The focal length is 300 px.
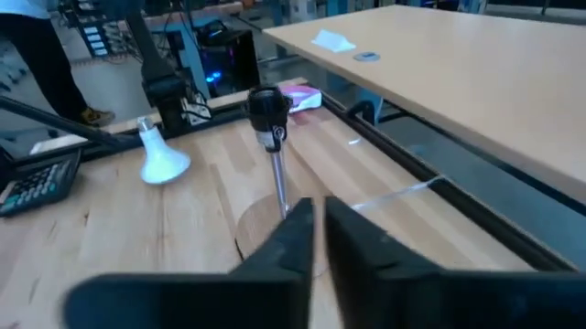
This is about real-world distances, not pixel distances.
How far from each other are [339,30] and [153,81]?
838mm

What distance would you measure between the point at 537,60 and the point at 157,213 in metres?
0.918

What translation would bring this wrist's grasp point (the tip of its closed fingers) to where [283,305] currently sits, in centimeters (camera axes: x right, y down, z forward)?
(-1.2, -0.2, -7.5)

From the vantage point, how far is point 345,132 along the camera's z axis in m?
0.664

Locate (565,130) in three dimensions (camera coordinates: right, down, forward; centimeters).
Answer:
(41.9, -5.4, 44.6)

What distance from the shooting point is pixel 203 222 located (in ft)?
1.565

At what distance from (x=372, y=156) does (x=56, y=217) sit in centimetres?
60.9

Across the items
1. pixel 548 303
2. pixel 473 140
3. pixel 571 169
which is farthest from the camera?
pixel 473 140

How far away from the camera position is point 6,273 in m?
0.439

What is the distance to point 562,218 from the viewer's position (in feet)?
3.883

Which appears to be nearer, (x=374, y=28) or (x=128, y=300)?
(x=128, y=300)

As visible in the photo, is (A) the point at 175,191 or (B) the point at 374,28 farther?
(B) the point at 374,28

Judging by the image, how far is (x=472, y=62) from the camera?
0.745 metres

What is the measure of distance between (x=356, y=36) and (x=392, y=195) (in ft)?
2.704

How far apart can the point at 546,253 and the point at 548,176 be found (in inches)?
4.30

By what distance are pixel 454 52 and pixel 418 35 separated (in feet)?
0.807

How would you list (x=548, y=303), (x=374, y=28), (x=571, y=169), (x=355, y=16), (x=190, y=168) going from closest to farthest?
(x=548, y=303)
(x=571, y=169)
(x=190, y=168)
(x=374, y=28)
(x=355, y=16)

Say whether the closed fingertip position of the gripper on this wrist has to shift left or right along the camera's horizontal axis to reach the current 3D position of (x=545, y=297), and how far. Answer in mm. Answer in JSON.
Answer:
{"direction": "right", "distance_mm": 18}

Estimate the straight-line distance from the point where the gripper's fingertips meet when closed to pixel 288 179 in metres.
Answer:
0.433

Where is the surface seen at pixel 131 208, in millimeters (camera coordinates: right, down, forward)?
(-299, 81, 532)

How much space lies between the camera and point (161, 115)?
2.266 feet

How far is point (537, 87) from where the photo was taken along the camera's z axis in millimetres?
584

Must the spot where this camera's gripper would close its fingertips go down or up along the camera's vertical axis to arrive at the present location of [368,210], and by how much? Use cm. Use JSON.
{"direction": "down", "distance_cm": 5.2}

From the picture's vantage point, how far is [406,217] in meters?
0.429

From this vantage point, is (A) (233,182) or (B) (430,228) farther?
(A) (233,182)

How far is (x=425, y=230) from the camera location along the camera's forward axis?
40.4 centimetres

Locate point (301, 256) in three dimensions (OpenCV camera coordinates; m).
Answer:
(0.002, 0.020, 0.062)
